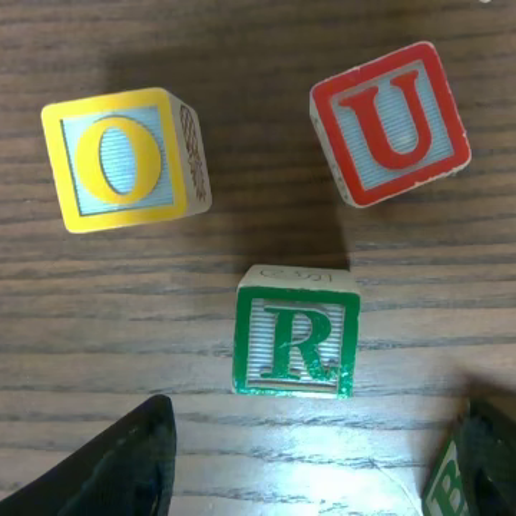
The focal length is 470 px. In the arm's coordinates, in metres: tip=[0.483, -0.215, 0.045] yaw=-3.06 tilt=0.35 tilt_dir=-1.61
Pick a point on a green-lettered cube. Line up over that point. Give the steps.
Green-lettered cube: at (298, 303)
Spot straight below the gripper: (306, 386)
Error right in the image ~ -0.002 m
Error up in the image ~ 0.021 m
Image right, in the arm's axes = (cos(yaw), sin(yaw)) = (cos(-3.06), sin(-3.06)) = (-0.997, -0.082)
Image up, in the arm's axes = (-sin(yaw), cos(yaw)) = (0.082, -0.997)
Move = error right * image right + error up * image up = -0.002 * (-0.997, -0.082) + 0.021 * (0.082, -0.997) = (0.004, -0.021) m
New position = tip + move = (0.483, -0.215) + (0.004, -0.021) = (0.487, -0.236) m
Length of the move = sqrt(0.004**2 + (-0.021)**2) = 0.021 m
Already lined up (within 0.02 m)? 0.021 >= 0.02, so no
